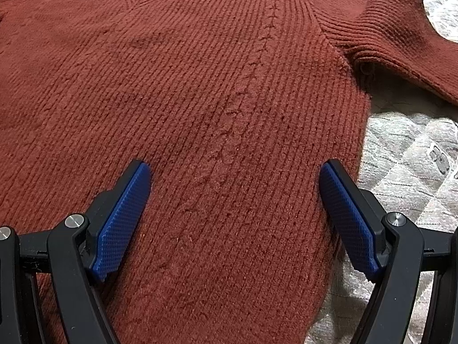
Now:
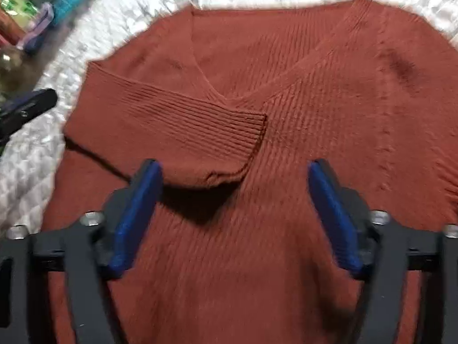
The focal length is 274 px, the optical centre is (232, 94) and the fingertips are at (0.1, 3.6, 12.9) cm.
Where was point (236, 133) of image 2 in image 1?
[147, 6]
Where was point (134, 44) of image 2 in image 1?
out of view
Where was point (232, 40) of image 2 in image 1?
out of view
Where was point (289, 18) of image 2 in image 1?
out of view
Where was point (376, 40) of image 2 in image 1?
out of view
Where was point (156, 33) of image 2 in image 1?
out of view
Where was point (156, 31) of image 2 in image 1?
out of view
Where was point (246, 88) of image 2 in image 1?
out of view
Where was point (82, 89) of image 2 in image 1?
out of view
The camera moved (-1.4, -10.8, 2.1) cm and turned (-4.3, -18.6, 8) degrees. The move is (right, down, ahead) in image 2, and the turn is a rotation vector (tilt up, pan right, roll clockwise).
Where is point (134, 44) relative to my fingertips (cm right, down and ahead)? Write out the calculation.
In image 1: out of view, so can't triangulate
Depth by eye ≈ 30.2 cm
Right of the camera ≈ -11.5 cm
Down from the camera ≈ -5.9 cm
Offset = (right, down, depth) − fingertips = (-11.5, -5.9, 30.2) − (0.1, 3.6, 12.9) = (-11.6, -9.5, 17.3) cm
Is that point where the fingertips would close? no
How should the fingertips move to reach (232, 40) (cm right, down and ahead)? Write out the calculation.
In image 1: out of view, so can't triangulate
Depth by eye ≈ 25.0 cm
Right of the camera = (x − centre x) × depth ÷ focal length = (232 − 232) × 25.0 ÷ 274 = 0.0 cm
Down from the camera = (y − centre y) × depth ÷ focal length = (40 − 94) × 25.0 ÷ 274 = -4.9 cm
Offset = (right, down, depth) − fingertips = (0.0, -4.9, 25.0) − (0.1, 3.6, 12.9) = (-0.1, -8.5, 12.1) cm
Is that point where the fingertips would close? no
